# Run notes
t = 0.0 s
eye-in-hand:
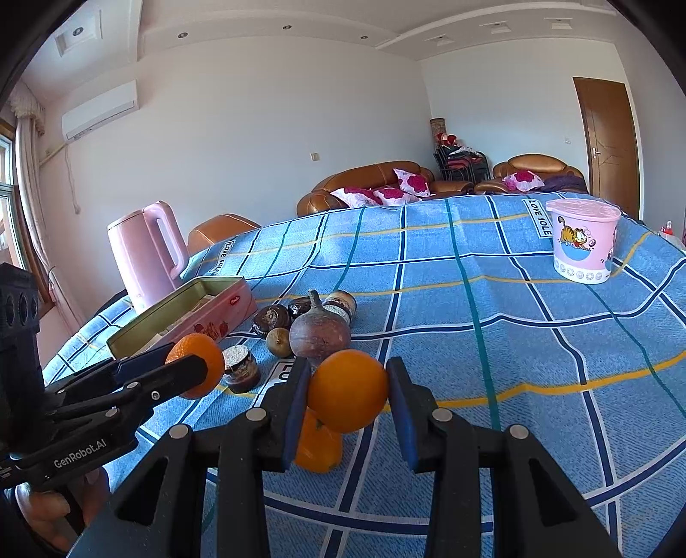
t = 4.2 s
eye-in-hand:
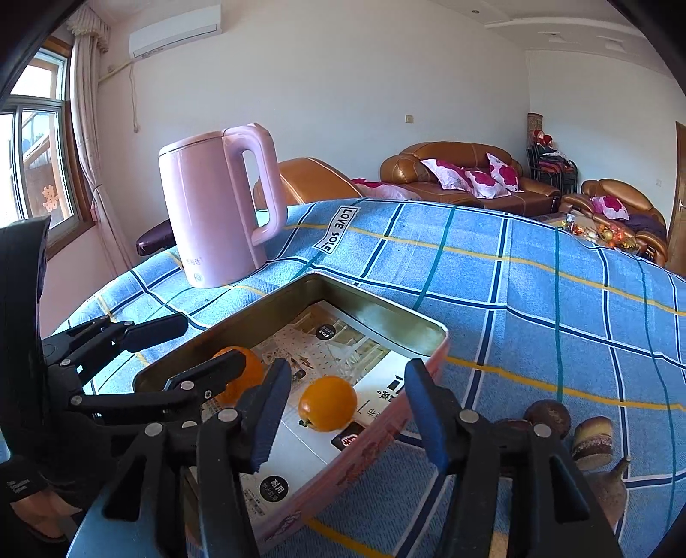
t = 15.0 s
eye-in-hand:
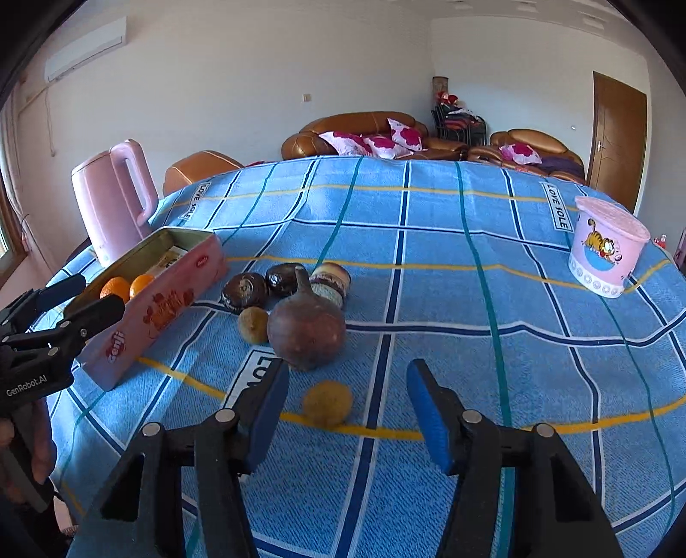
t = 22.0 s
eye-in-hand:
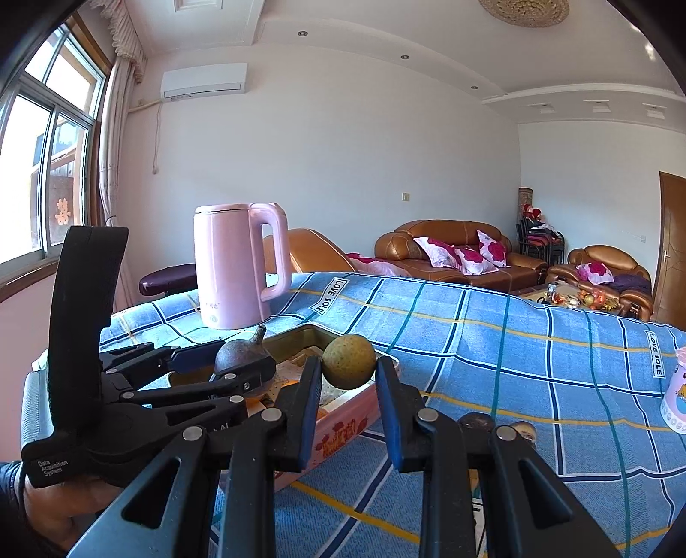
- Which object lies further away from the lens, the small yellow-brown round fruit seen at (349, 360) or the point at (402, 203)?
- The point at (402, 203)
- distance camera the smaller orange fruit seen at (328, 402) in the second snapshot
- Around 156 mm
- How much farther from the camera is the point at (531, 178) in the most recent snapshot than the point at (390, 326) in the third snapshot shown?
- 3047 mm
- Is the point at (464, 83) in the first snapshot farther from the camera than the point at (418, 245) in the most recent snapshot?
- Yes
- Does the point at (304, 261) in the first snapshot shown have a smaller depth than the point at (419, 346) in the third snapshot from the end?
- No
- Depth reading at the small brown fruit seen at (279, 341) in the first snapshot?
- Around 225 mm
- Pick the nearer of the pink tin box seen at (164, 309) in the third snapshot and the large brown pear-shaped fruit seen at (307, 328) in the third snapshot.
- The large brown pear-shaped fruit
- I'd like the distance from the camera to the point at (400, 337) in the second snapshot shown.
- Around 213 mm
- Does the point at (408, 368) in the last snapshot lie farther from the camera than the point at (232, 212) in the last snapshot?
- No
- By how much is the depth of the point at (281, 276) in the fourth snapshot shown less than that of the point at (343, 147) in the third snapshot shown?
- 1584 mm
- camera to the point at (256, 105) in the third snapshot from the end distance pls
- Around 1631 mm
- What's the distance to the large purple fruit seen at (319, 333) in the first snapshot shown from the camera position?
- Around 195 mm
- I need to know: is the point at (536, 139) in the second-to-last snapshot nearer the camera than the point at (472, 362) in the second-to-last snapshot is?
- No
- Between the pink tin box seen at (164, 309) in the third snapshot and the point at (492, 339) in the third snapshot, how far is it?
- Around 276 mm
